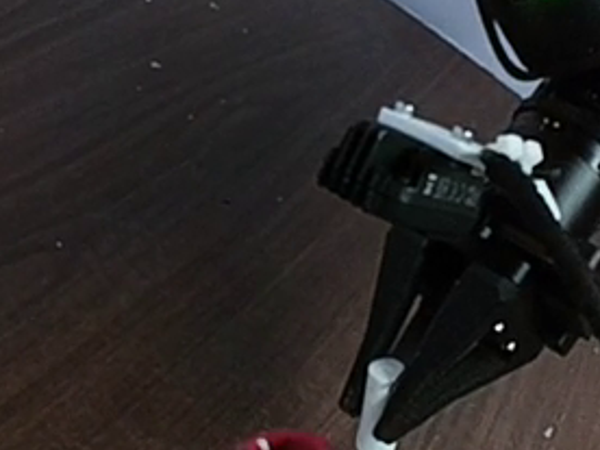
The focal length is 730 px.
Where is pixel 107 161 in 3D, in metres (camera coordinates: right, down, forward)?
(-0.114, -0.037, 0.424)

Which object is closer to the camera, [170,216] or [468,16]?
[170,216]

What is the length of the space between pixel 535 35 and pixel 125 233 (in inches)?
9.52

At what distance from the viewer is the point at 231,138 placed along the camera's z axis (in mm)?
487

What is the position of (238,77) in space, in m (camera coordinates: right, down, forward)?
(-0.046, -0.110, 0.535)

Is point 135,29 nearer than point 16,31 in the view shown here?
No

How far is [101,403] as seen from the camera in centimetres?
32.3

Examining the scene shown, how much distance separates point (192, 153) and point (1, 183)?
0.419 feet

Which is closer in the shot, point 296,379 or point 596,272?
point 596,272

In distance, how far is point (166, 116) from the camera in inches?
18.62

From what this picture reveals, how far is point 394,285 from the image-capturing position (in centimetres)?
28.4

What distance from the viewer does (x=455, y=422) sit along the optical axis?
15.80 inches

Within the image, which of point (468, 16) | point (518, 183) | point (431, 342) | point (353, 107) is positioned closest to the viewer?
point (518, 183)

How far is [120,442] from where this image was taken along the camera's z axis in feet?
1.031

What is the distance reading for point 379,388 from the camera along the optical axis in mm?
278

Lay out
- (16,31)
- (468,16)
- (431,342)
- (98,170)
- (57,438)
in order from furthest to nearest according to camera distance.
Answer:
(468,16), (16,31), (98,170), (57,438), (431,342)

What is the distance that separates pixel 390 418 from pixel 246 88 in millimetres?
317

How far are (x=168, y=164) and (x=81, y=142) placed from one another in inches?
2.18

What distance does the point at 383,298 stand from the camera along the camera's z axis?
286 mm

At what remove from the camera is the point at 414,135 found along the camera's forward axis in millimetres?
221

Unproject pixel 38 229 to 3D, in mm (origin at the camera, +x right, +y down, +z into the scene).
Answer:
(-139, 3, 372)

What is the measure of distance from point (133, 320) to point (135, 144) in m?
0.130

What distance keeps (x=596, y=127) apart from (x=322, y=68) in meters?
0.340
